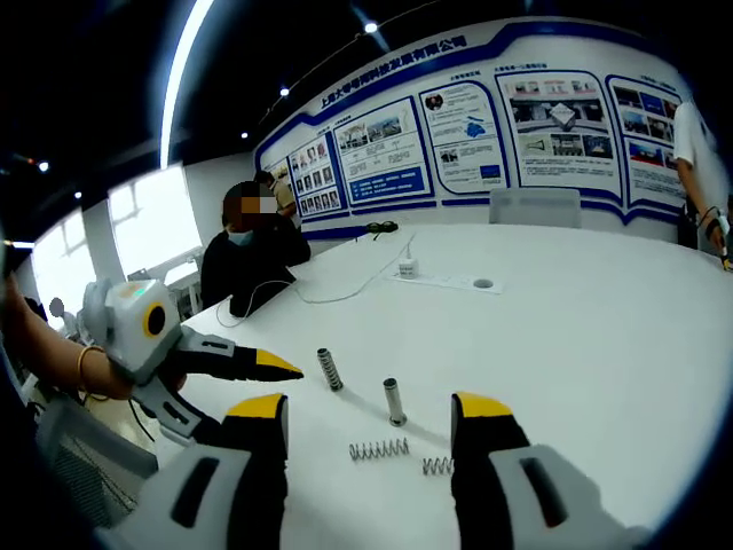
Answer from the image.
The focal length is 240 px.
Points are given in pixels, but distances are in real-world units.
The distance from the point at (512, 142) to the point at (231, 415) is 222 centimeters.
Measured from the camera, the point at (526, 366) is 23 centimeters away.
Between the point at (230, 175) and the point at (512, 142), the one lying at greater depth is the point at (230, 175).
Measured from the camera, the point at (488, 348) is 28 centimeters away.
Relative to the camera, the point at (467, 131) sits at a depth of 169 centimeters.
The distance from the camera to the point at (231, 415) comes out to 7 centimeters.
